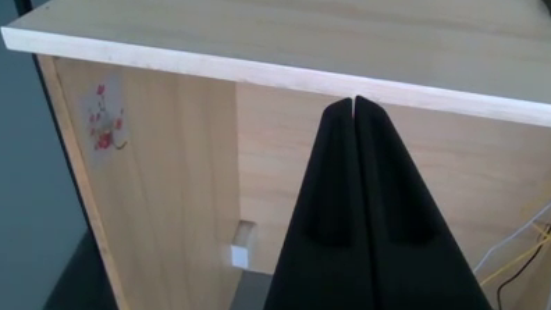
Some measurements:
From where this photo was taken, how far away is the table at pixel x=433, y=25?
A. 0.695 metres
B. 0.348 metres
B. 0.348 metres
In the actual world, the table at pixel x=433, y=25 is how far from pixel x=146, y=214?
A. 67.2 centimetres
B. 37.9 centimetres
B. 37.9 centimetres
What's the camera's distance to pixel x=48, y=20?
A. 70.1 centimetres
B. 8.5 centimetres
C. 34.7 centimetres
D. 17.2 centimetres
C. 34.7 centimetres
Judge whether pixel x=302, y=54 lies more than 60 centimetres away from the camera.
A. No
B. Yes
A. No
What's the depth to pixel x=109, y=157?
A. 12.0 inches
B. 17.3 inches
B. 17.3 inches
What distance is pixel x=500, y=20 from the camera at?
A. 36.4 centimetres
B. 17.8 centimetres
A. 36.4 centimetres
